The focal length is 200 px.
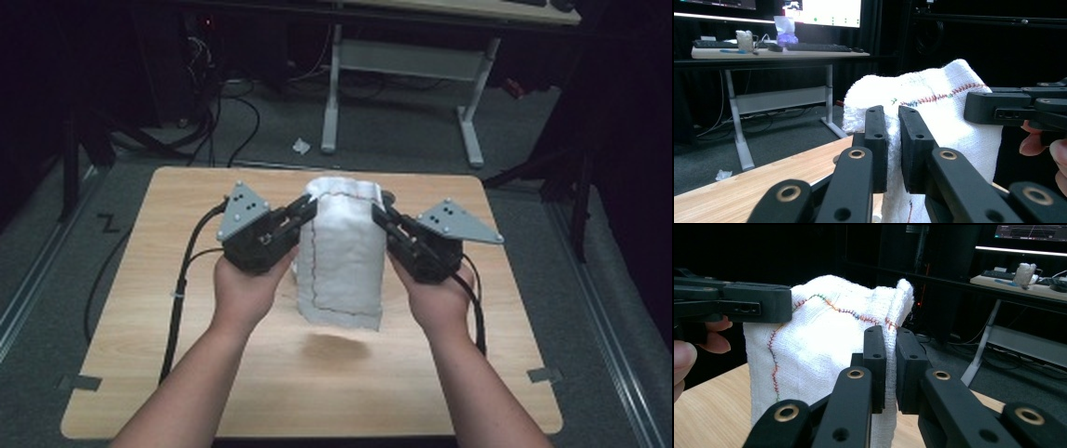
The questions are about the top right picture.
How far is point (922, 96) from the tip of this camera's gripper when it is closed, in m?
0.027

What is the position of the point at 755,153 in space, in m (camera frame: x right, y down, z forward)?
(-0.836, 0.306, 1.459)

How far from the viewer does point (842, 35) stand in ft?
6.385

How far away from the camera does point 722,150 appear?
1454 mm

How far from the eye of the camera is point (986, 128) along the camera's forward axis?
0.139 meters

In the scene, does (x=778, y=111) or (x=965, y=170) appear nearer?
(x=965, y=170)

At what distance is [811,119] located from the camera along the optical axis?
203.6cm

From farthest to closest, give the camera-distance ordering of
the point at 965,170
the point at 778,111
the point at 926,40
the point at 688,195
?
the point at 778,111, the point at 926,40, the point at 688,195, the point at 965,170

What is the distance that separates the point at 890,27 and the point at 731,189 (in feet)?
5.463

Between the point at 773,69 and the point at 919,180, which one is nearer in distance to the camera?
the point at 919,180

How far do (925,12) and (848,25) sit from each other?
0.624 m

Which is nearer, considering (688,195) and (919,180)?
(919,180)

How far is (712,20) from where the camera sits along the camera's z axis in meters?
1.220

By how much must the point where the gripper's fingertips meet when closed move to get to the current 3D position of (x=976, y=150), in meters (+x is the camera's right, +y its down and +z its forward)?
(0.060, 0.018, 0.020)

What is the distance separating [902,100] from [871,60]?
132.7 centimetres

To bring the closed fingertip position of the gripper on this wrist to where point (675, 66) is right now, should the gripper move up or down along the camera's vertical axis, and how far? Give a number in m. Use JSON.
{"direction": "up", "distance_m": 0.180}

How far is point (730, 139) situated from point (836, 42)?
1.232m

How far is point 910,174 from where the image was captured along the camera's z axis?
76 mm

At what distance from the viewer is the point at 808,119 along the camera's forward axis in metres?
2.032

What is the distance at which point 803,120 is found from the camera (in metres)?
1.994

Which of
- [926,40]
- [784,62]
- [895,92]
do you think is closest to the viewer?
[895,92]

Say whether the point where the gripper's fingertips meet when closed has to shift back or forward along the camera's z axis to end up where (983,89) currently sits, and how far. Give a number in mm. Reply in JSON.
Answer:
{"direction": "forward", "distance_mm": 29}

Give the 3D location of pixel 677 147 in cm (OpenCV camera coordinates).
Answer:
(-139.2, 25.6, 144.6)

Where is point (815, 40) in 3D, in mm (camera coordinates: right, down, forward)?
(-481, -629, 1773)

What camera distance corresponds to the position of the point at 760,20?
1.351 meters

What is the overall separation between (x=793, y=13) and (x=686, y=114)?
918 mm

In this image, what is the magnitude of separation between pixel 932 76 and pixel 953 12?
1348 millimetres
